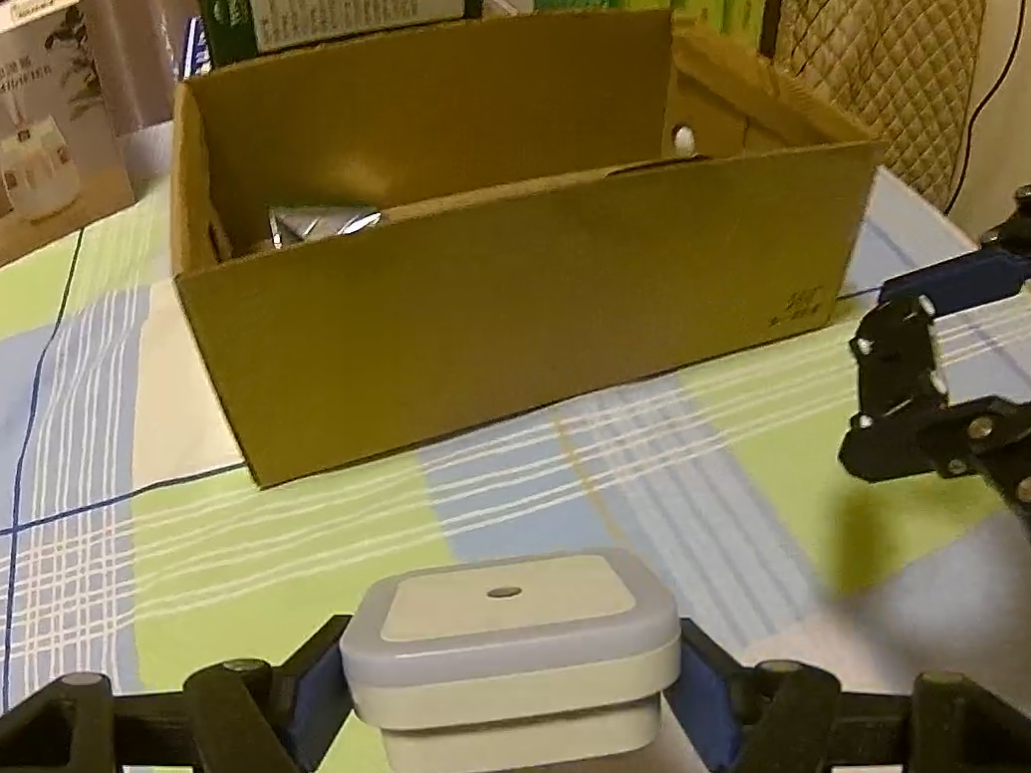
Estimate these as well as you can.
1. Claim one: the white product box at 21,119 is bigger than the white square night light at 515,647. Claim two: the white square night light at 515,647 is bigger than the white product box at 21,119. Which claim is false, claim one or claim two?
Claim two.
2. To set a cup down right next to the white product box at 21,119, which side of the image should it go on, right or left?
Left.
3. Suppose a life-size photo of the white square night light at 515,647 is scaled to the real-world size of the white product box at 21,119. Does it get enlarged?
Yes.
